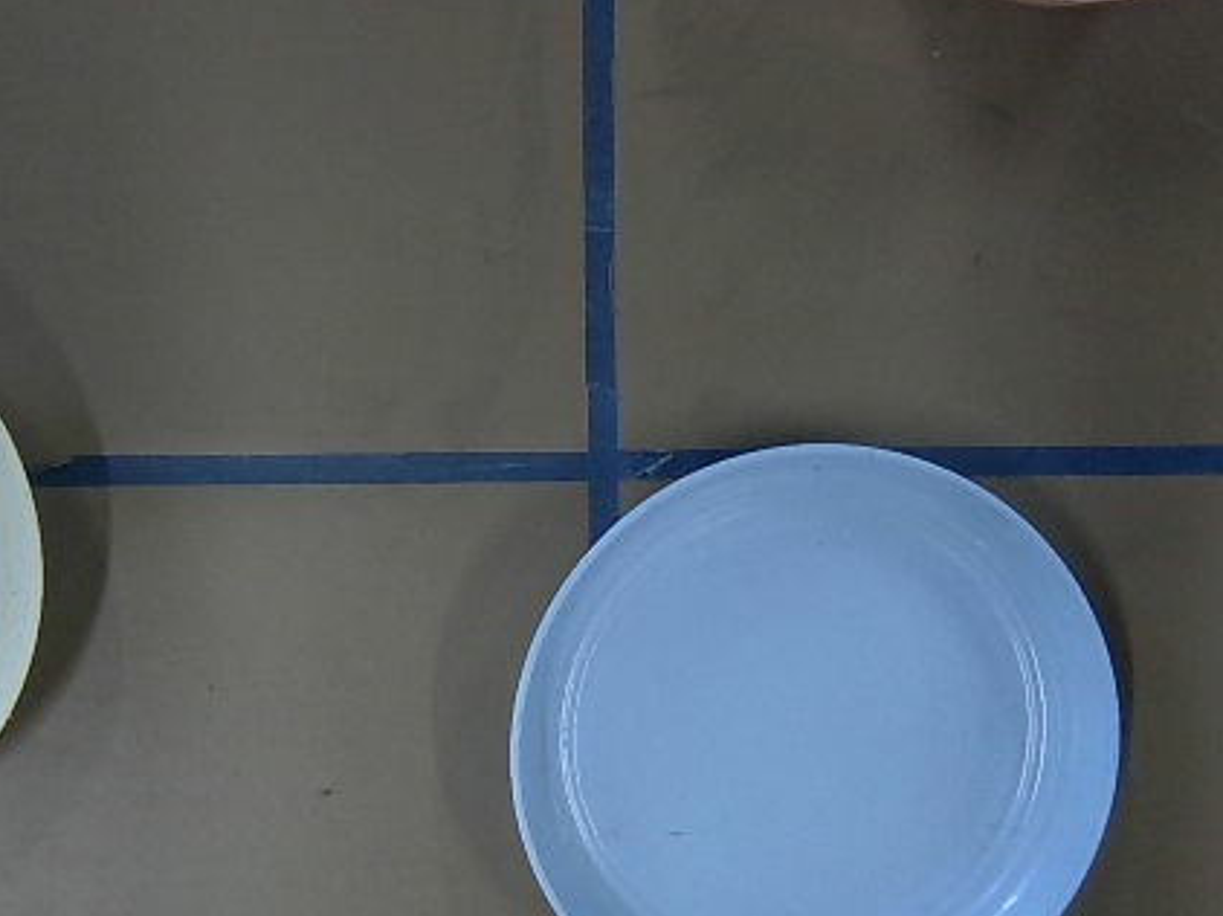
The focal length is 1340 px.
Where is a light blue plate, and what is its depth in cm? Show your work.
Pixel: (815, 746)
Endpoints: (511, 746), (1120, 746)
Size in pixels = 1120 − 511 = 609 px
Physical size ≈ 20.2 cm
Depth = focal length × physical size ÷ size in pixels = 1340 × 20.2 ÷ 609 = 44.4 cm
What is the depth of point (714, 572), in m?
0.449
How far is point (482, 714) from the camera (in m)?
0.458
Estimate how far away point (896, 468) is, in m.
0.434
